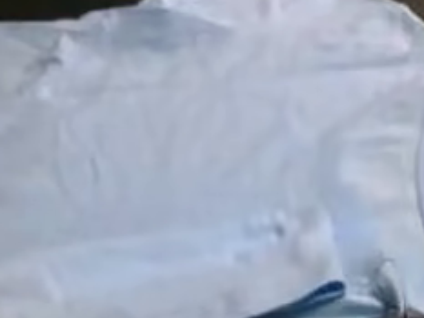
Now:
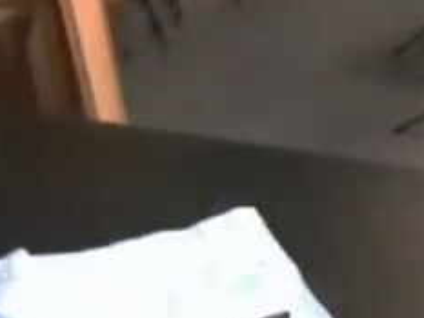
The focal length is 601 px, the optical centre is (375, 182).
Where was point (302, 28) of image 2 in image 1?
out of view
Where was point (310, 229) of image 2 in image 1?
out of view
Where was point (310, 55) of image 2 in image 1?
out of view
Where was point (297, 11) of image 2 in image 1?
out of view
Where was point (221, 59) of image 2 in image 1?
out of view
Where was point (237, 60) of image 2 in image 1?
out of view
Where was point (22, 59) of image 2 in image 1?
out of view
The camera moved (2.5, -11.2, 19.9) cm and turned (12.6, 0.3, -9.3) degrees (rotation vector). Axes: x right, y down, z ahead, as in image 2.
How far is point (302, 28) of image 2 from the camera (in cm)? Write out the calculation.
In image 1: out of view, so can't triangulate
Depth ≈ 365.0 cm
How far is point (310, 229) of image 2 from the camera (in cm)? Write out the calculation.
In image 1: out of view, so can't triangulate
Depth ≈ 39.4 cm
